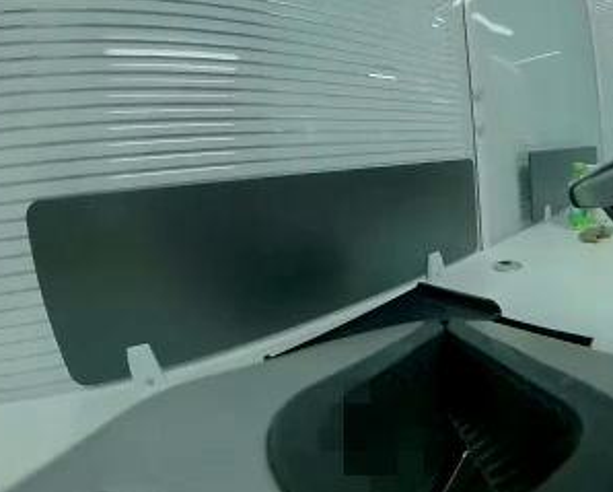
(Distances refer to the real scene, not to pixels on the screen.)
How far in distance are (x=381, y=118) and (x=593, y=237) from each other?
2.099ft

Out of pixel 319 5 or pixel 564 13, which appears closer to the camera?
pixel 319 5

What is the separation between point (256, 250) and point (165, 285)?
13.0 centimetres

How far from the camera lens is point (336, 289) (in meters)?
0.548

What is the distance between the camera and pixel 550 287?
46.0cm

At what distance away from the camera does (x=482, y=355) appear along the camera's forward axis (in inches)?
3.34

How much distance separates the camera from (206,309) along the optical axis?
46.7 centimetres

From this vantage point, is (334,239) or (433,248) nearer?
(334,239)

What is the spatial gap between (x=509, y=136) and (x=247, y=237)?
0.766 meters

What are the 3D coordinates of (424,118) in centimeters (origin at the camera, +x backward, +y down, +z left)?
(-59.9, -27.5, -24.3)

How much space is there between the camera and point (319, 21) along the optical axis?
475 mm

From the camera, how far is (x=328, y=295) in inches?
21.35

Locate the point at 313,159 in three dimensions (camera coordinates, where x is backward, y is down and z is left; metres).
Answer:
(-0.528, -0.144, -0.007)

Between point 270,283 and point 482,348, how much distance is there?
42.6cm

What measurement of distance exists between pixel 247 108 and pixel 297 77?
10.0 cm

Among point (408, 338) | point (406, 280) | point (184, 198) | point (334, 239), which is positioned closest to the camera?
point (408, 338)

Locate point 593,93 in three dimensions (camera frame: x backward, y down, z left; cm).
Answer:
(-97.7, -74.4, -141.2)

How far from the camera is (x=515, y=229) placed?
79.6cm

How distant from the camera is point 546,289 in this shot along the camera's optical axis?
0.462m

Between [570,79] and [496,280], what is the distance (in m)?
1.099

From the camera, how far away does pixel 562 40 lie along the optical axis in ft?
2.623

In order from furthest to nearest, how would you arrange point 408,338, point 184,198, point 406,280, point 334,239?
point 406,280 → point 334,239 → point 184,198 → point 408,338

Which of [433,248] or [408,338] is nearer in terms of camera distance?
[408,338]
